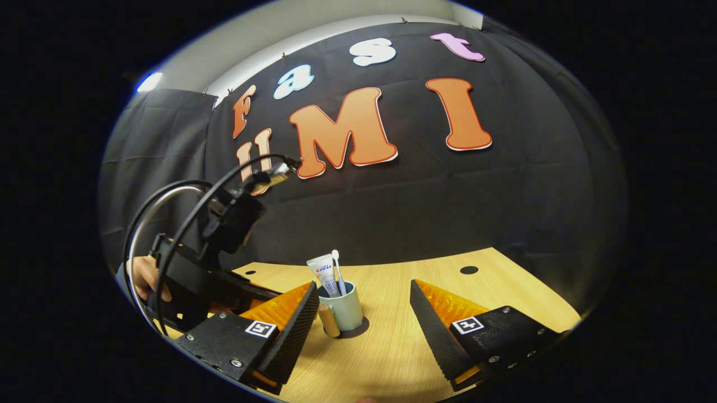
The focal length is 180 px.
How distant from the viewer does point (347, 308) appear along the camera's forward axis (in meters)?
0.24

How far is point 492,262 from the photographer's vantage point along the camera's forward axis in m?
0.36

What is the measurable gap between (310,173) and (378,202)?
0.25 meters

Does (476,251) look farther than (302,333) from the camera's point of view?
Yes

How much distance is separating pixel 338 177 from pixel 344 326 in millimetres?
451

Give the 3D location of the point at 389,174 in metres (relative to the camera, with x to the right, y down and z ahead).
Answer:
(0.084, -0.102, 0.499)

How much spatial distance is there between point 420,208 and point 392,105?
35.8 cm

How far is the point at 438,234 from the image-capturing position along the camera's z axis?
19.49 inches

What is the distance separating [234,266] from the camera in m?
0.66

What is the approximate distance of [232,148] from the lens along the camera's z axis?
69.7 cm

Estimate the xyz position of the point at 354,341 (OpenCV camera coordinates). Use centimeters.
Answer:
(-0.8, 24.7, 21.3)

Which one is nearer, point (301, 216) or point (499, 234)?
point (499, 234)

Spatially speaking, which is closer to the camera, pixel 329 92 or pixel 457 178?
pixel 457 178

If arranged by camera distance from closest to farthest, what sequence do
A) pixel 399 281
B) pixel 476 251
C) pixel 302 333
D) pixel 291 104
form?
1. pixel 302 333
2. pixel 399 281
3. pixel 476 251
4. pixel 291 104

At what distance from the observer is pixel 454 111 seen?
40.1 cm

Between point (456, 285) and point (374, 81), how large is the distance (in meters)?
0.70

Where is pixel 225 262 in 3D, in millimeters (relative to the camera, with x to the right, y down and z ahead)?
(-645, 303, 644)

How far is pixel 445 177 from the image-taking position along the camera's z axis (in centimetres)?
45.5

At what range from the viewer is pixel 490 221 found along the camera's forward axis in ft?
1.43

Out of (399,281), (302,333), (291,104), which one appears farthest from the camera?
(291,104)

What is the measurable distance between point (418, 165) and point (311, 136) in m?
0.35

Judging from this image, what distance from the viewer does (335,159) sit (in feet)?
1.75

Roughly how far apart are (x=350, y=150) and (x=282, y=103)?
0.41m
